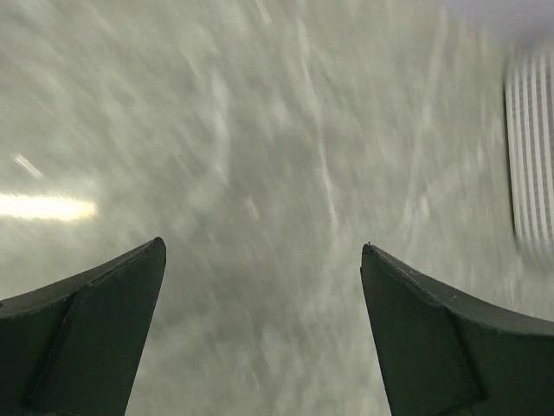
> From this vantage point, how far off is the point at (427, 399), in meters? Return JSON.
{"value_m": 0.083}
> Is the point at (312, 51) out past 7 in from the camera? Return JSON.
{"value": true}
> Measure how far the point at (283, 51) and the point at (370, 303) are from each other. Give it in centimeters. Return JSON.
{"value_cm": 28.7}
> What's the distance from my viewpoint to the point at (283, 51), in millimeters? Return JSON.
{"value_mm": 340}
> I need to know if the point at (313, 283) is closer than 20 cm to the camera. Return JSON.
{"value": false}
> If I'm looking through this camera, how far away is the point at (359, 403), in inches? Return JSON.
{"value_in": 14.1}
